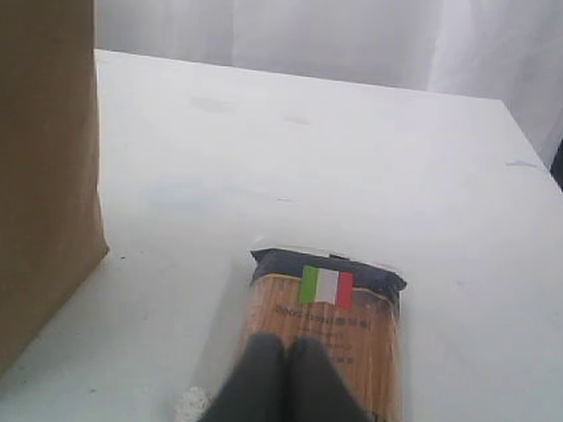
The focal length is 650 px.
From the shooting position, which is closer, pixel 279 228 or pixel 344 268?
pixel 344 268

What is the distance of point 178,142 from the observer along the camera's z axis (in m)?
0.549

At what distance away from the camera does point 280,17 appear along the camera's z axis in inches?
29.70

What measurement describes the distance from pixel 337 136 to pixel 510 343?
27.2 cm

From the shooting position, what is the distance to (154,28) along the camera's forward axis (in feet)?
2.530

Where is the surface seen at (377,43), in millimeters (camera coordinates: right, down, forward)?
(112, -196, 763)

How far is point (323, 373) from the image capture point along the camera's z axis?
0.101 metres

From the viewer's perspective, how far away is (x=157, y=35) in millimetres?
775

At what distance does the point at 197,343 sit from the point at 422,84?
1.756 feet

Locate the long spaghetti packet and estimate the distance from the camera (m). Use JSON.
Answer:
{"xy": [327, 317], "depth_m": 0.336}

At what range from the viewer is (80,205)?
0.352m

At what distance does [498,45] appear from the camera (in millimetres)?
757

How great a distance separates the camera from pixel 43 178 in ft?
0.990

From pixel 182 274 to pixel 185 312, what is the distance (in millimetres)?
36

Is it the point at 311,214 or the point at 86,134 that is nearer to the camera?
the point at 86,134

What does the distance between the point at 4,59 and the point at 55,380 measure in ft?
0.509

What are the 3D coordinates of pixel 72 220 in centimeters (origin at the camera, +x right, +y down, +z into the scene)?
(-11.0, 0.5, 34.7)

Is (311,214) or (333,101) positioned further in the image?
(333,101)
